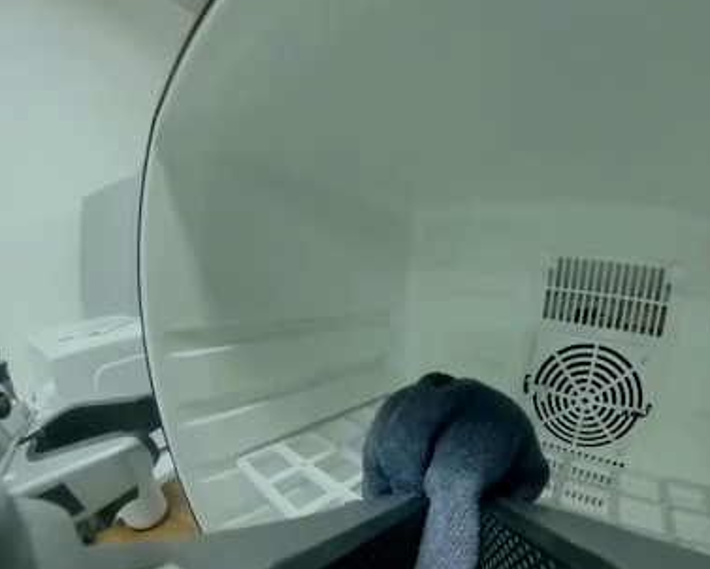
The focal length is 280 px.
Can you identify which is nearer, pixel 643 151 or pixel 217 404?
pixel 643 151

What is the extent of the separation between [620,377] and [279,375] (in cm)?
23.5

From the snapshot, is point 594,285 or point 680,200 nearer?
point 680,200

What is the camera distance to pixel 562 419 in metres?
0.150

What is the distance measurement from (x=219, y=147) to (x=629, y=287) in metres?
0.258

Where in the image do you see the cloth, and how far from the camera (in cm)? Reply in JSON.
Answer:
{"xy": [451, 447], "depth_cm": 8.3}

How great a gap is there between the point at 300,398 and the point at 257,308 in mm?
72

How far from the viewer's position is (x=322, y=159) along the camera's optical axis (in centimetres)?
17.2

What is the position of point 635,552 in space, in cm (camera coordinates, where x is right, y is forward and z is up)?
(6.3, 2.6, -6.4)

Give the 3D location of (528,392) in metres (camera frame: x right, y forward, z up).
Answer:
(0.128, 0.176, -0.079)

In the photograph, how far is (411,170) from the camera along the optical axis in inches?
7.02

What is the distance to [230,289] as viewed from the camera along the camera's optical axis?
6.87 inches

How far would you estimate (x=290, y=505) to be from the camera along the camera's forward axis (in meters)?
0.126

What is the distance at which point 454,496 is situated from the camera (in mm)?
74

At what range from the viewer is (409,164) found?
171 millimetres

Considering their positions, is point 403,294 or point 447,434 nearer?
point 447,434

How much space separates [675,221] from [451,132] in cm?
15.3

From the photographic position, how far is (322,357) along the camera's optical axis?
0.710 ft
